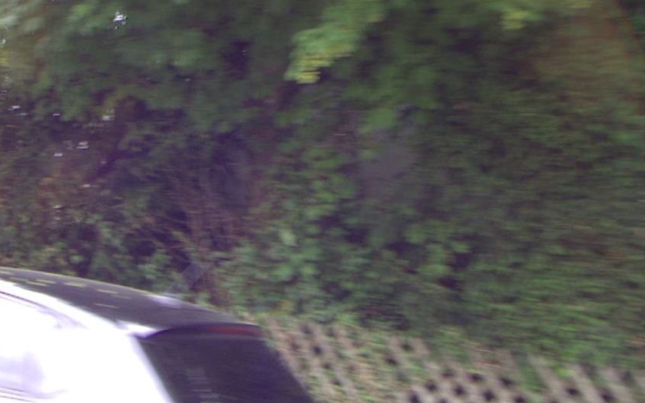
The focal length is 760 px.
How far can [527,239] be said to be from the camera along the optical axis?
5.39 m

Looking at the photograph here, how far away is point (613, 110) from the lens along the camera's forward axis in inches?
202

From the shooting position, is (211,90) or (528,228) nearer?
(528,228)

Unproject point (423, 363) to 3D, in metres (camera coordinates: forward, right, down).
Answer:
(5.57, 0.70, 1.11)

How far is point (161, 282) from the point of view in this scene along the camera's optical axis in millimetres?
6473

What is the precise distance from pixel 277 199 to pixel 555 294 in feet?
9.53

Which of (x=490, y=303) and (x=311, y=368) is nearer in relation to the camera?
(x=490, y=303)

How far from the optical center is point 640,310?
5.14 meters

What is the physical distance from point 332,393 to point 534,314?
4.90 feet

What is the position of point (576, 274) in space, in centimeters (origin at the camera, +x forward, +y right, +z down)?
(532, 159, 47)

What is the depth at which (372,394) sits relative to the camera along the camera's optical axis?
18.6ft

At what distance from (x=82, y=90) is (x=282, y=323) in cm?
338

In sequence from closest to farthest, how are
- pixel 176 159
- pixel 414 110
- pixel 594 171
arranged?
pixel 594 171 < pixel 414 110 < pixel 176 159

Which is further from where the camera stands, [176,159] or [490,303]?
[176,159]

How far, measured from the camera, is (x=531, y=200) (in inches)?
214

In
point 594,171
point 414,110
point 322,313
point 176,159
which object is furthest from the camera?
point 176,159

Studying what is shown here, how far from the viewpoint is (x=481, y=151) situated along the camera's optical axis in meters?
5.48

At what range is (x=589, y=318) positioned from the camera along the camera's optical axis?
17.4 feet

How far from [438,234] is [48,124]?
363cm

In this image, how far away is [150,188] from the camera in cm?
681

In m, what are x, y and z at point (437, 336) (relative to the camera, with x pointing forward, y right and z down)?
(5.58, 0.79, 0.92)

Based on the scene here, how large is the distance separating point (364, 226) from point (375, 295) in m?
0.55

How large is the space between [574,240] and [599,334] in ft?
1.99
